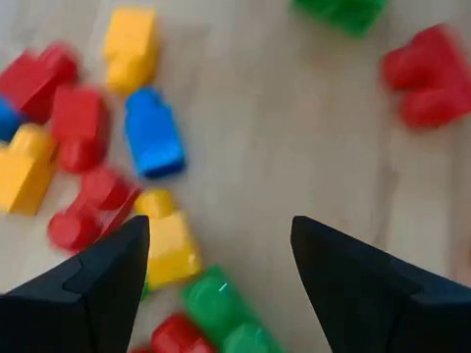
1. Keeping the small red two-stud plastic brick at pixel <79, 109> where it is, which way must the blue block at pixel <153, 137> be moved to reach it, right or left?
left
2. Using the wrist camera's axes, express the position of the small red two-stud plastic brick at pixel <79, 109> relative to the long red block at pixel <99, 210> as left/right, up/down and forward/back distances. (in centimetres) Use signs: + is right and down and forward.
(-1.7, -6.5, +1.3)
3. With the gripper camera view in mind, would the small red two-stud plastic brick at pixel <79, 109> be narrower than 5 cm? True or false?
true
